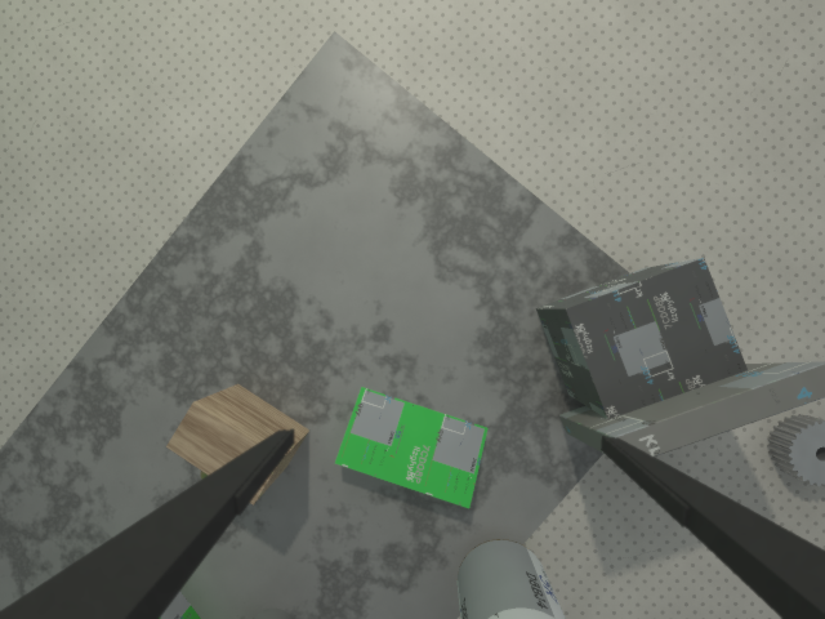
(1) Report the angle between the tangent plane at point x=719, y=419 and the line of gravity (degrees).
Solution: 78
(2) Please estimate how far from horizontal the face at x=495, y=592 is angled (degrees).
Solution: 90
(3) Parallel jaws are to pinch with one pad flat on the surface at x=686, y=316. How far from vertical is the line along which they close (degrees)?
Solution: 0
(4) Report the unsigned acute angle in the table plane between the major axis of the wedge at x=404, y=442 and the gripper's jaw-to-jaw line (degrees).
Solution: 16
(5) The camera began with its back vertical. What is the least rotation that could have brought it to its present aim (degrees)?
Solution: 87
